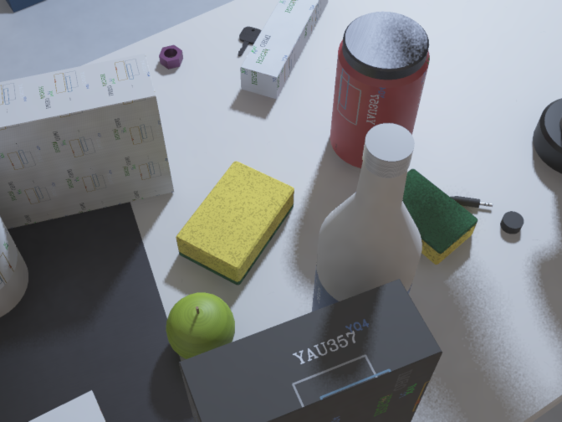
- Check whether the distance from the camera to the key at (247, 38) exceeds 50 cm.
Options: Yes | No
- Yes
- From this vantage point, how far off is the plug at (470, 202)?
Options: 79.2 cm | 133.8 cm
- 79.2 cm
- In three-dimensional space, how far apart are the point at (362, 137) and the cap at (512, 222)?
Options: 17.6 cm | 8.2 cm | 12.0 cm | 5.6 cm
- 17.6 cm
